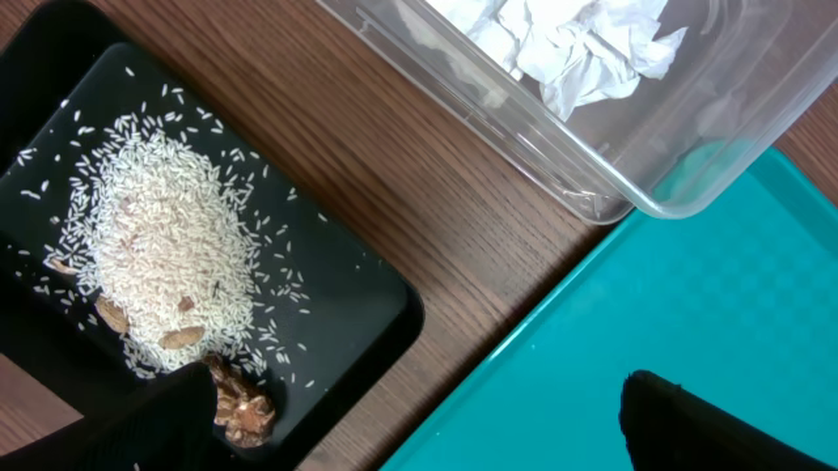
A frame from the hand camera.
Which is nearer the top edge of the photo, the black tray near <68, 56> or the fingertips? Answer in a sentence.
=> The black tray near <68, 56> is nearer the top of the photo than the fingertips.
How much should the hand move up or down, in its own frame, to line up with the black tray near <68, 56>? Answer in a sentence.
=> The up/down move of the end effector in its own frame that lines it up with the black tray near <68, 56> is 5.8 cm up.
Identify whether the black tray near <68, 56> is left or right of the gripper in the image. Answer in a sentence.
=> Relative to the end effector, the black tray near <68, 56> falls on the left.
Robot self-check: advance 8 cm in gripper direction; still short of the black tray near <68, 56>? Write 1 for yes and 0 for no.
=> 1
